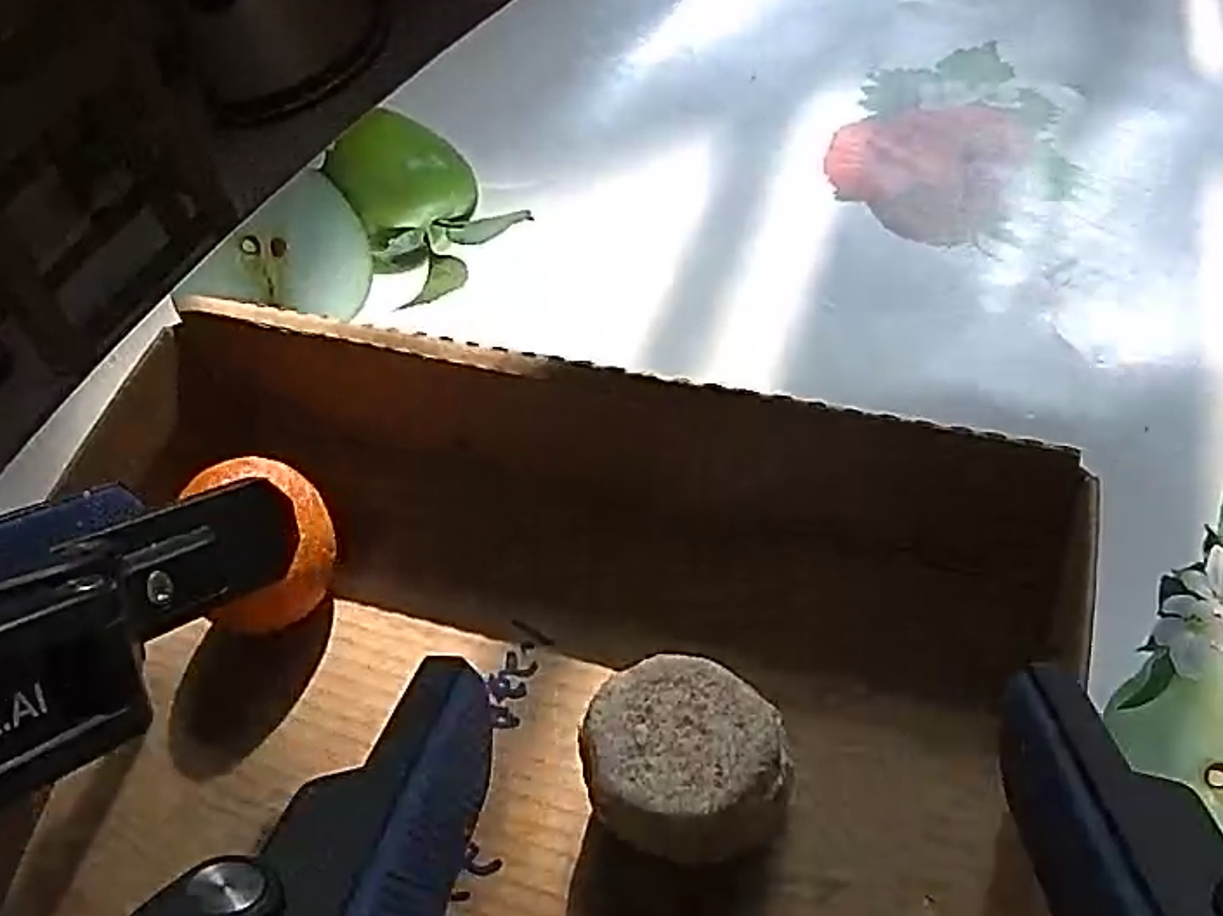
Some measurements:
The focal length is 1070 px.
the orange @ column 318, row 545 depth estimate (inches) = 7.9
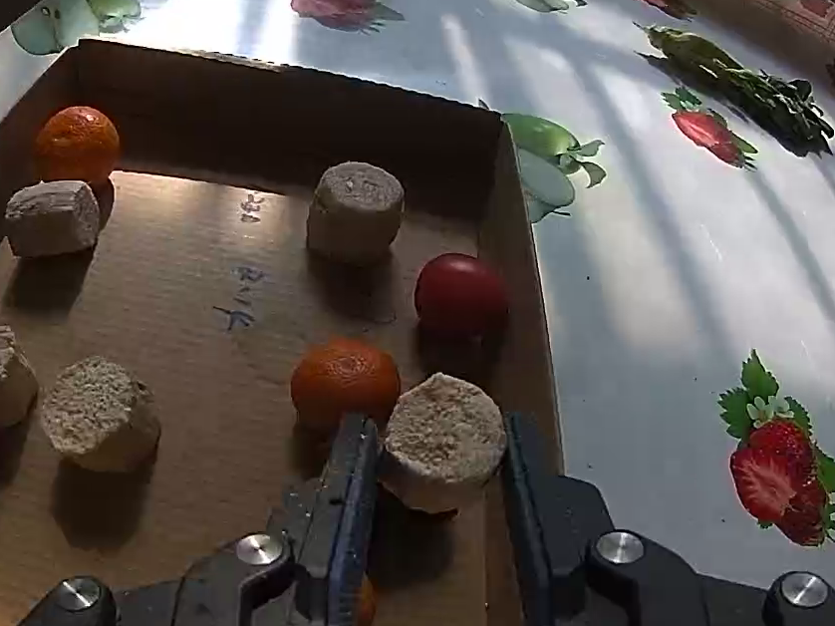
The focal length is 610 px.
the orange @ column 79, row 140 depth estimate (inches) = 7.7
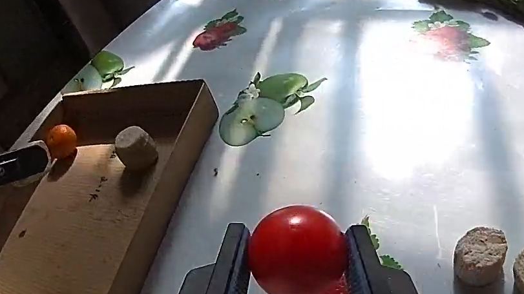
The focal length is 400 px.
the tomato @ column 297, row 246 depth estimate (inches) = 4.0
